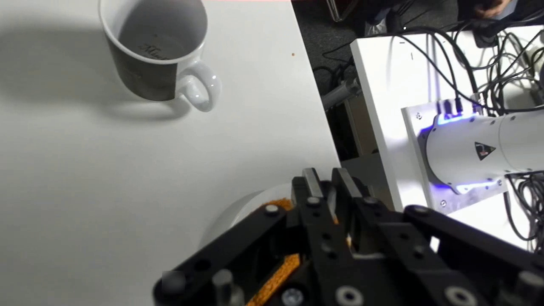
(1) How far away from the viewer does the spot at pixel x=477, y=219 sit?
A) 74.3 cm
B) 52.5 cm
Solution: A
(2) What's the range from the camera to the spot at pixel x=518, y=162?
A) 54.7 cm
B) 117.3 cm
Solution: A
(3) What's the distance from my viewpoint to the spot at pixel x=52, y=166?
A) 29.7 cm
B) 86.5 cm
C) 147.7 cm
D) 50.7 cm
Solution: A
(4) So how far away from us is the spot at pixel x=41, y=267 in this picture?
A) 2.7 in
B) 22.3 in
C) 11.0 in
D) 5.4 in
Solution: C
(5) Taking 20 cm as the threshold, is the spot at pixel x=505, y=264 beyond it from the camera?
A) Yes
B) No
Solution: B
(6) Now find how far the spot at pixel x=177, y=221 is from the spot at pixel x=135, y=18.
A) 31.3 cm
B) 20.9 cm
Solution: B
